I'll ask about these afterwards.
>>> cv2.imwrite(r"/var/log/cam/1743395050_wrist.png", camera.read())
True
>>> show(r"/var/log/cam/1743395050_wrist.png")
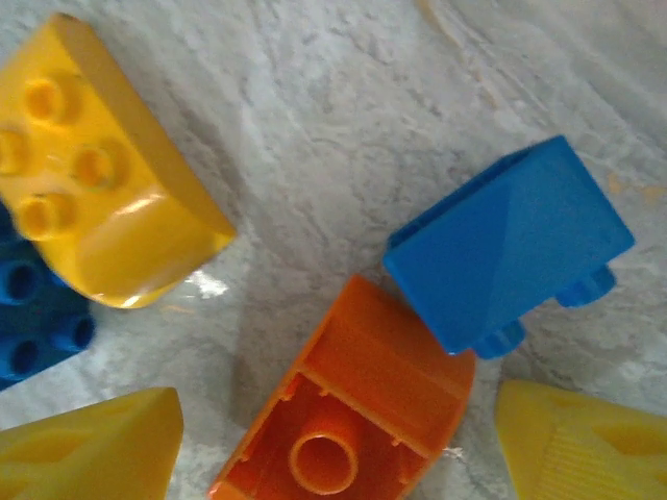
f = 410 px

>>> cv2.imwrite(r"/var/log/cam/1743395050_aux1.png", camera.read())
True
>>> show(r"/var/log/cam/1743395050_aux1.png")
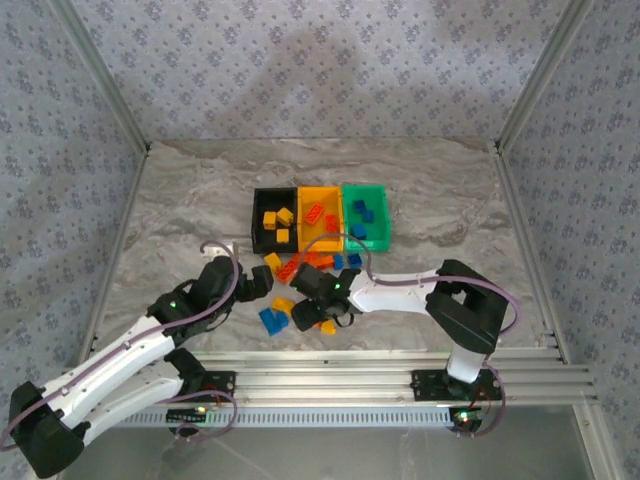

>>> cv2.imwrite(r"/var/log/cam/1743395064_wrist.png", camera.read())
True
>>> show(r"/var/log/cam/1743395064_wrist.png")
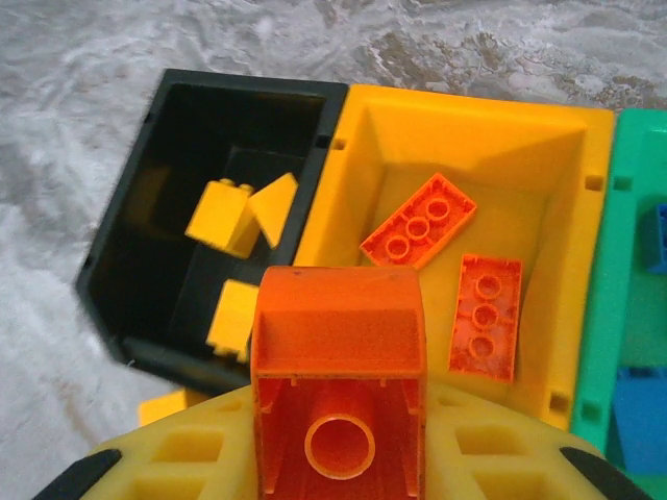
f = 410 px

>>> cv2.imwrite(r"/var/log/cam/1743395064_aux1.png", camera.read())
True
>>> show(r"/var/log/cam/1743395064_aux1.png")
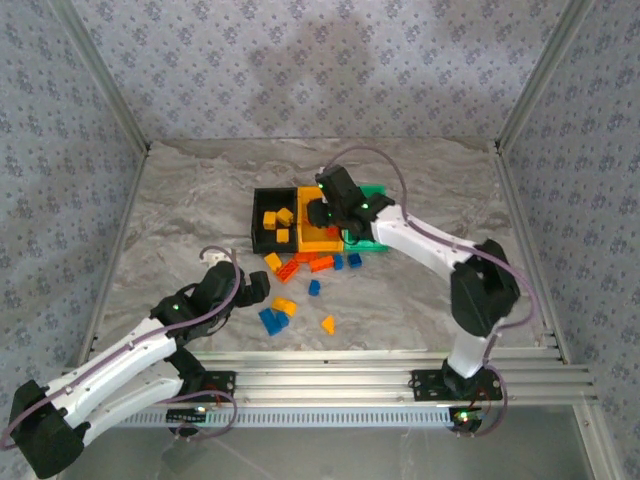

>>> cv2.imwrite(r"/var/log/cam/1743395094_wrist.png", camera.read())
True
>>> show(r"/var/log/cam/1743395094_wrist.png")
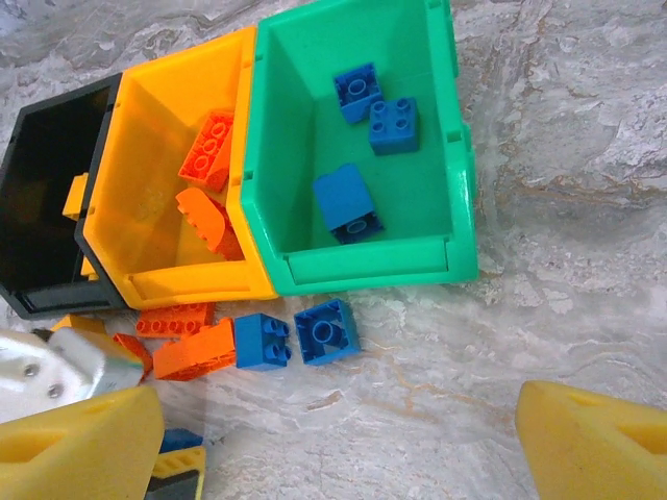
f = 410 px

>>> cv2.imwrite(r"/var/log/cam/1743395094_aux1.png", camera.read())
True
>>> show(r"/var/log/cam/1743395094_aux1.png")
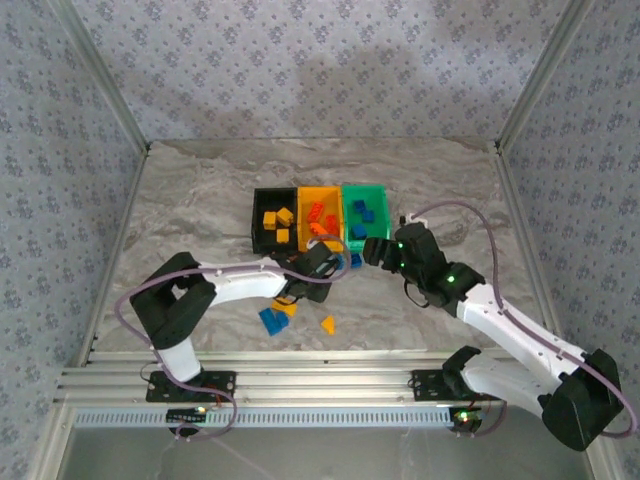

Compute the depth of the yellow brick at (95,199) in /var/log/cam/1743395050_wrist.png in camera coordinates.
8.1 centimetres.
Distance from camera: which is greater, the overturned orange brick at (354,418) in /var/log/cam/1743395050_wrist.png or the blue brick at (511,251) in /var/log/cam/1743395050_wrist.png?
The overturned orange brick.
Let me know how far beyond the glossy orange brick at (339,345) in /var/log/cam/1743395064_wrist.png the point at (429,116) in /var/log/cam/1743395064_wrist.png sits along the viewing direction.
12.4 centimetres.
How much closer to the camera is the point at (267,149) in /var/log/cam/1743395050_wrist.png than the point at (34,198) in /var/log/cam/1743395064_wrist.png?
26.1 centimetres.
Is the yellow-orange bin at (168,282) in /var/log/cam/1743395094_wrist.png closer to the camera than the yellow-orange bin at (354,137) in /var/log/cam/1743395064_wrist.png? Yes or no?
No.
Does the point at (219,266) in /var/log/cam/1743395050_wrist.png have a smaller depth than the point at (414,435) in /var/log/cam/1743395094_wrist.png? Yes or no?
Yes.
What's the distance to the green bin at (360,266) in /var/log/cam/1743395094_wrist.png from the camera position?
23.1 centimetres.
